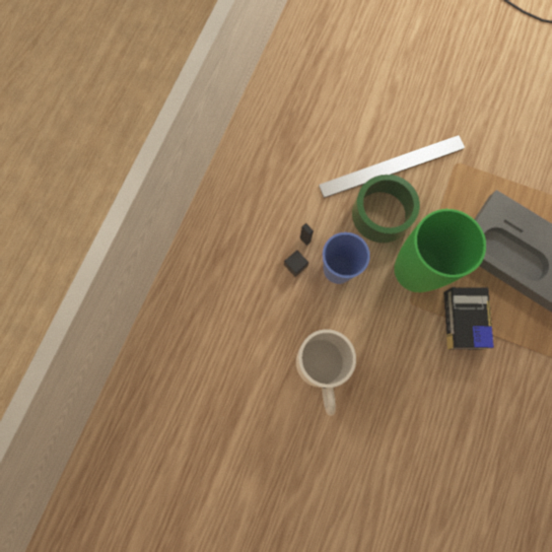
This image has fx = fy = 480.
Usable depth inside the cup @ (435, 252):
5 inches
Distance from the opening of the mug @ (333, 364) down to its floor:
4 inches
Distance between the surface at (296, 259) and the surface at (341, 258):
3 inches
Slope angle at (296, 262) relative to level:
1 degree
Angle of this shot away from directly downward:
13 degrees
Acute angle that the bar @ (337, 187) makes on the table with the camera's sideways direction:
21 degrees
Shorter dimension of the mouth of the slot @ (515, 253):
2 inches
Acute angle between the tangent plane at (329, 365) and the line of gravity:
90 degrees
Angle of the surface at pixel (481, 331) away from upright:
90 degrees
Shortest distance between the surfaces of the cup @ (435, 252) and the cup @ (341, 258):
2 inches
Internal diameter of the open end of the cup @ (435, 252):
3 inches
